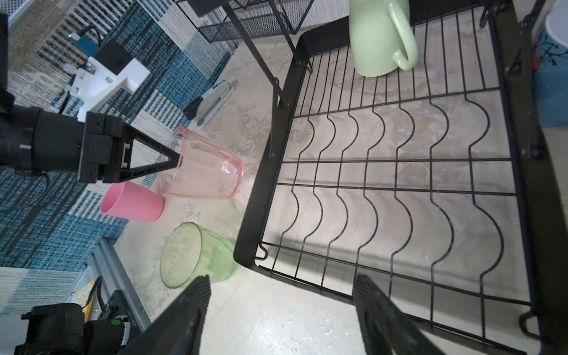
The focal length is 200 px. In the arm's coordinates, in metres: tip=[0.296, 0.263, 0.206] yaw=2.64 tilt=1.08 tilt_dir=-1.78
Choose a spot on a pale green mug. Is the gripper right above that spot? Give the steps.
Pale green mug: at (381, 36)
Going straight down, the gripper lands at: (354, 299)
Offset right in the image: about 0.104 m
Offset up in the image: about 0.298 m
Image right, in the arm's axes = (cos(yaw), sin(yaw)) = (cos(2.64), sin(2.64)) = (-0.877, 0.481)
Image up, in the arm's axes = (-sin(yaw), cos(yaw)) = (-0.481, -0.877)
Move = offset right * image right + offset up * image up = 0.104 * (-0.877, 0.481) + 0.298 * (-0.481, -0.877) = (-0.235, -0.211) m
New position = tip + move = (0.296, 0.263) + (-0.235, -0.211) = (0.061, 0.052) m
Distance to move = sqrt((-0.235)^2 + (-0.211)^2) = 0.316 m
Lined up (within 0.02 m)? 0.316 >= 0.02, so no
